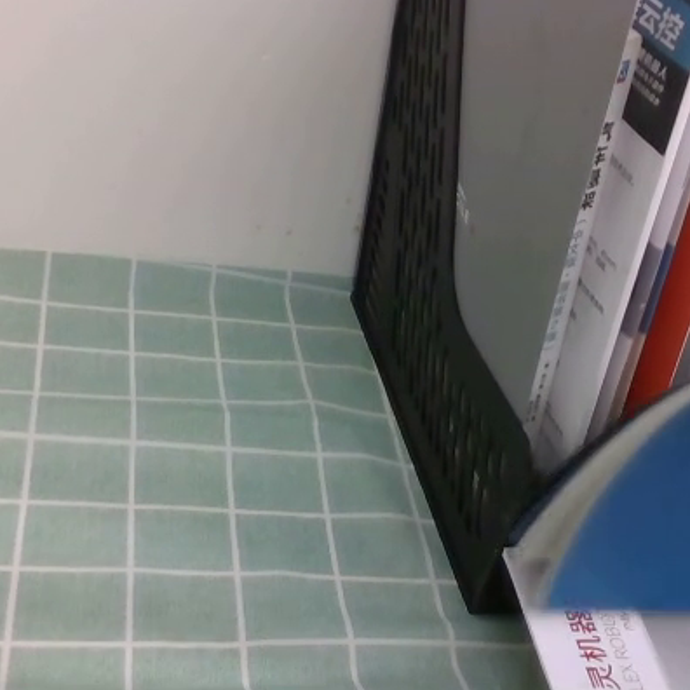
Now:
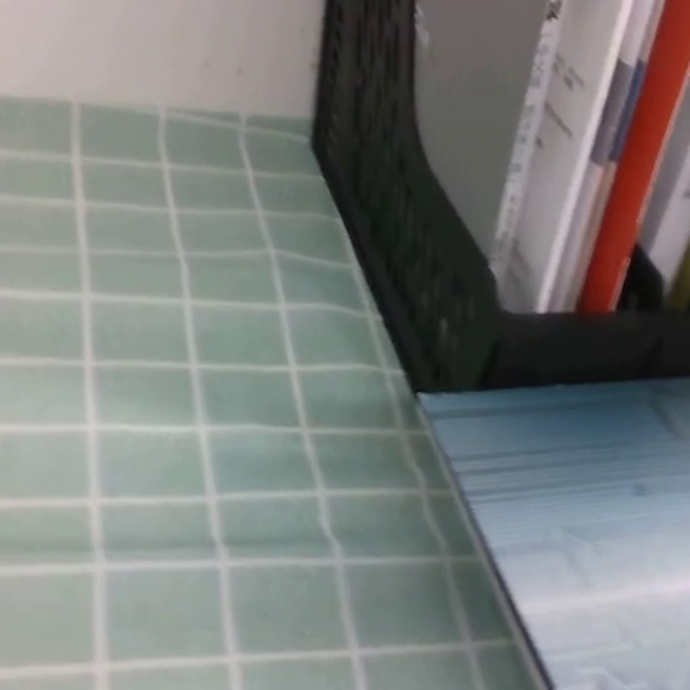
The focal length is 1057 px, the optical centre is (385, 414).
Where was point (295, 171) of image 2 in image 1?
[336, 325]
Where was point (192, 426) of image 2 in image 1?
[227, 571]
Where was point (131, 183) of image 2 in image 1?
[181, 334]
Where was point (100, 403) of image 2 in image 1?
[140, 546]
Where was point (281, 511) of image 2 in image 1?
[311, 660]
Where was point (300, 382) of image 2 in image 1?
[334, 529]
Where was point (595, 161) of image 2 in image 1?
[625, 333]
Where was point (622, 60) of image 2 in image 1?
[652, 244]
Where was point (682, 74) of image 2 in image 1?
out of view
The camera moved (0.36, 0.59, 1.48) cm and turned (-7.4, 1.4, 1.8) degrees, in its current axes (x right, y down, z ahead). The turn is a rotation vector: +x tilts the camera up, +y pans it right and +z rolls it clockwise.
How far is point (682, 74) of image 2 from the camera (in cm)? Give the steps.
Same point in image 1: out of view, so can't triangulate
Estimated depth ≈ 37.8 cm
